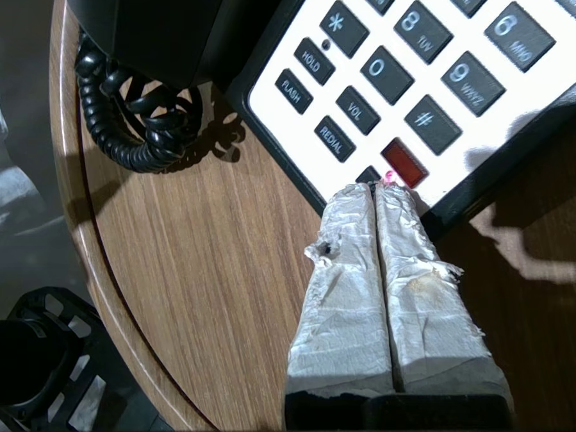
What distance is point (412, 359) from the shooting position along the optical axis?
2.72 inches

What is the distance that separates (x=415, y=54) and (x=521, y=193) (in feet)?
0.211

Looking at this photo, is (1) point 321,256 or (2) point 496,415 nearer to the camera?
(2) point 496,415

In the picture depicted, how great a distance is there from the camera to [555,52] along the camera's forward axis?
0.298ft

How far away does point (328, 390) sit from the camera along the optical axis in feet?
0.217

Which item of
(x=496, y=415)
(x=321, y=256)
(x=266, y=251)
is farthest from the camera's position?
(x=266, y=251)

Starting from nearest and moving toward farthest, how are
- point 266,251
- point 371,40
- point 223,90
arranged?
point 371,40 → point 223,90 → point 266,251

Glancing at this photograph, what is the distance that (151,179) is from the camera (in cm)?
22.9

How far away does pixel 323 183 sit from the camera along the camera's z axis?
13.9 centimetres

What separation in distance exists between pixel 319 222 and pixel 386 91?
7.3cm

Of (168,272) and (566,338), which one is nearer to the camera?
(566,338)

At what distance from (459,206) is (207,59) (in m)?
0.094

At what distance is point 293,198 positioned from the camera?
182mm

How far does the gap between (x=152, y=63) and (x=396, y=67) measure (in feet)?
0.248

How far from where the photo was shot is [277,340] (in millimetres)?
200

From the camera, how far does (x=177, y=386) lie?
24.3 centimetres

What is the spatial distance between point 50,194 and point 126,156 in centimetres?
33.0

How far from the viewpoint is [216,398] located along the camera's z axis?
0.741 feet

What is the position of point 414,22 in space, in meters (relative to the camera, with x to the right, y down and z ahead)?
(0.034, -0.053, 0.108)

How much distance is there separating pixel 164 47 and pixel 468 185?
0.329ft

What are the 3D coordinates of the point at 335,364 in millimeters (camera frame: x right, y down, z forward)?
(8, 25, 69)

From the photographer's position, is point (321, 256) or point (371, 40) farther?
point (371, 40)

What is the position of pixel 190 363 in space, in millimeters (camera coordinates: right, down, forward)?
(-54, 82, 234)
